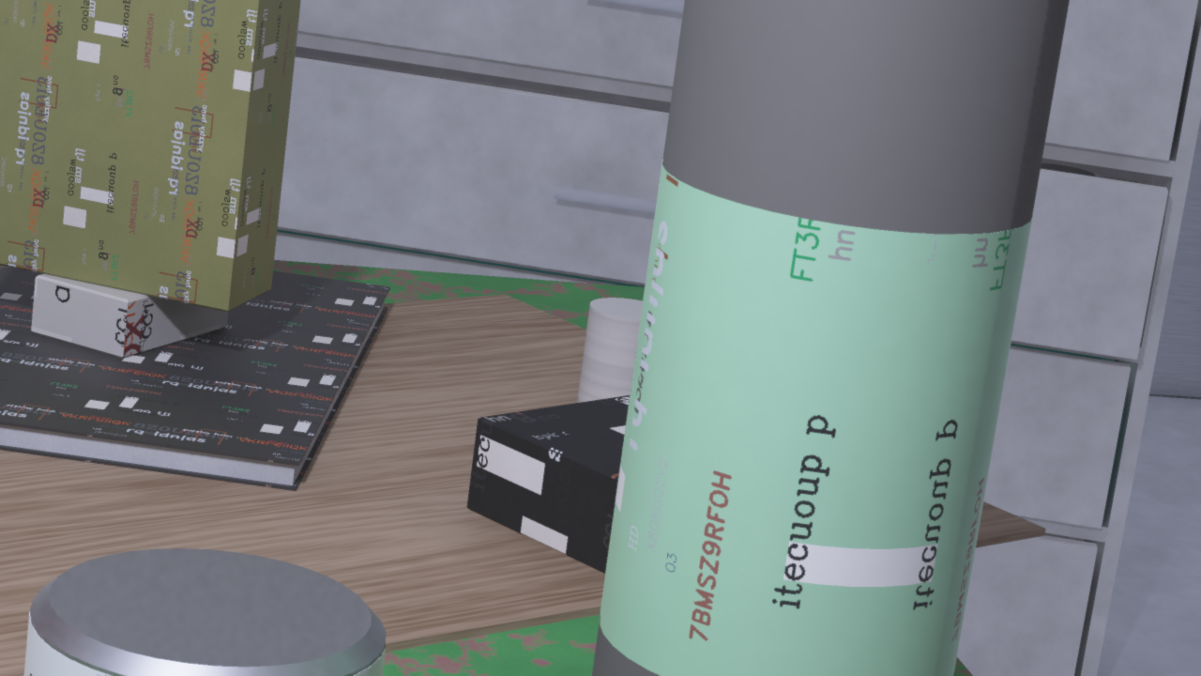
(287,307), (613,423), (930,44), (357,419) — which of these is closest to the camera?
(930,44)

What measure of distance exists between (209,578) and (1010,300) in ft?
0.677

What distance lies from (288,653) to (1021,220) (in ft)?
0.643

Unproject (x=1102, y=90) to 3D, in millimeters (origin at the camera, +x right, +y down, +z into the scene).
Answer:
(415, -205, 2368)

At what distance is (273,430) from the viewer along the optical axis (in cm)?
91.0

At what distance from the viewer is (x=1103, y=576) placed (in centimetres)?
248.0

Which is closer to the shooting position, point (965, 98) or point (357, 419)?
point (965, 98)

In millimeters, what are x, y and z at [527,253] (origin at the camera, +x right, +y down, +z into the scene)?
(-62, -71, 2420)

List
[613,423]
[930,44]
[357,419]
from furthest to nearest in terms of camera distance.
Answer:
[357,419]
[613,423]
[930,44]

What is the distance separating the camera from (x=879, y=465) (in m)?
0.648

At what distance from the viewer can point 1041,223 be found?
2.361 meters

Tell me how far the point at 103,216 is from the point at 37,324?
4.6cm

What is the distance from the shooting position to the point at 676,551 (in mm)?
664

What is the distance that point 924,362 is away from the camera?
645 millimetres

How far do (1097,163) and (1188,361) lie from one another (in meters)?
1.278

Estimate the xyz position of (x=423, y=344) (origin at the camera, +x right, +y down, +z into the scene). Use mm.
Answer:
(-66, 2, 1067)

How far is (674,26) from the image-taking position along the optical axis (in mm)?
2398

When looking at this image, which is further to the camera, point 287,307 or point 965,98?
point 287,307

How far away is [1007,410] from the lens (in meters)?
2.443

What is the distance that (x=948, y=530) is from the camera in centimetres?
66.5

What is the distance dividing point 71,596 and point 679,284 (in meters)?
0.163
